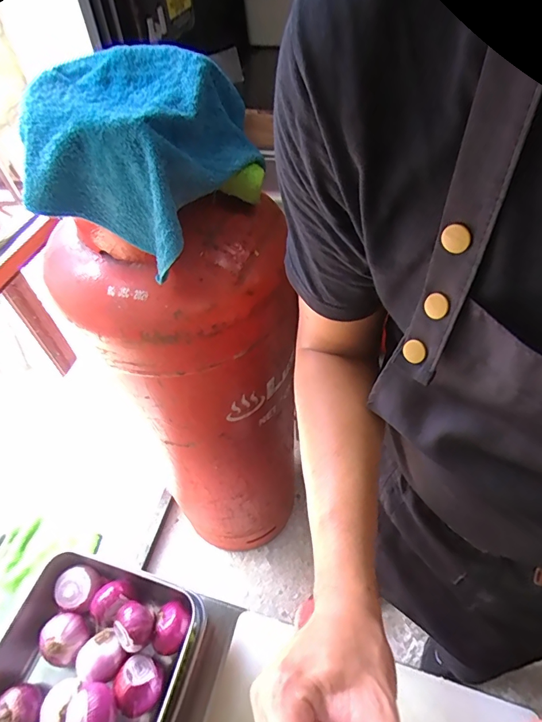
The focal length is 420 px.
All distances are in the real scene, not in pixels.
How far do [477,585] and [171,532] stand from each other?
1081 millimetres

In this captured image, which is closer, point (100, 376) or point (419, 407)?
point (419, 407)

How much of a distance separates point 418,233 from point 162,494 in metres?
1.310

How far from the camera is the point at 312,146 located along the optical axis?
24.5 centimetres

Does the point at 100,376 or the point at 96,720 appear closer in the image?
the point at 96,720

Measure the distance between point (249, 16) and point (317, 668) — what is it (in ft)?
5.859

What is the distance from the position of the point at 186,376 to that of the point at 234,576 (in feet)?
3.134

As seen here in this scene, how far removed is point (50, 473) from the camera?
1.078 meters

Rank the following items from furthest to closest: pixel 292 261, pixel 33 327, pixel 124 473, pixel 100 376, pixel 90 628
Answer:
pixel 124 473 > pixel 100 376 > pixel 33 327 > pixel 90 628 > pixel 292 261

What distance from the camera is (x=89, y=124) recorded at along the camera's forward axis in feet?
1.294

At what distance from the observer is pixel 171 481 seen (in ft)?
4.524

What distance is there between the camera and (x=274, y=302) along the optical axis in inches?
22.63

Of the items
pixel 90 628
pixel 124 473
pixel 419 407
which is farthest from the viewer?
pixel 124 473

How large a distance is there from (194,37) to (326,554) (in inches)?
44.55

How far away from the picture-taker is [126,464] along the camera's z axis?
125.5 centimetres

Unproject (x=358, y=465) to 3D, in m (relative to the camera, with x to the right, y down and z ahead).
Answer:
(0.076, 0.092, 0.364)

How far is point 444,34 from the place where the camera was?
18.8cm

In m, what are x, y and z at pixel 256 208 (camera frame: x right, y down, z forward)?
(-0.020, -0.208, 0.567)

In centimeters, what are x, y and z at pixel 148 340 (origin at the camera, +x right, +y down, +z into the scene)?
(-15.2, -2.5, 51.6)

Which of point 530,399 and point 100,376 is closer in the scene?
point 530,399

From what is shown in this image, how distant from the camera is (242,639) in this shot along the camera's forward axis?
500 millimetres

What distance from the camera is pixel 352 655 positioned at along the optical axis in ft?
0.865

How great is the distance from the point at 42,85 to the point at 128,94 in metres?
0.087
